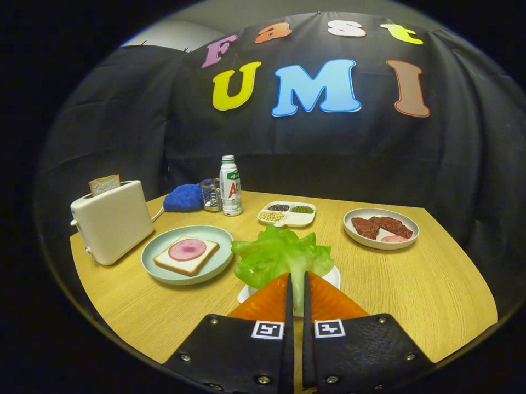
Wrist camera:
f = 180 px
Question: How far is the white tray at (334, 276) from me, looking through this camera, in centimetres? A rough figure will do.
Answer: roughly 25 centimetres

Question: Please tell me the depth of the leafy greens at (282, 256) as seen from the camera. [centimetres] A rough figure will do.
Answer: roughly 16 centimetres

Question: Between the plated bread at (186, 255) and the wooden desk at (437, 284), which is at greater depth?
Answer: the plated bread

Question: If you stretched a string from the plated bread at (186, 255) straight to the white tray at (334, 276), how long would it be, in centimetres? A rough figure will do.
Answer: roughly 28 centimetres

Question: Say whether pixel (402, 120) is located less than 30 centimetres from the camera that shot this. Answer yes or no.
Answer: no

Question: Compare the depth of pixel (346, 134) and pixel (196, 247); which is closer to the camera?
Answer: pixel (196, 247)

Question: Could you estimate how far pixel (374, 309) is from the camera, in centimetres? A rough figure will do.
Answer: roughly 16 centimetres

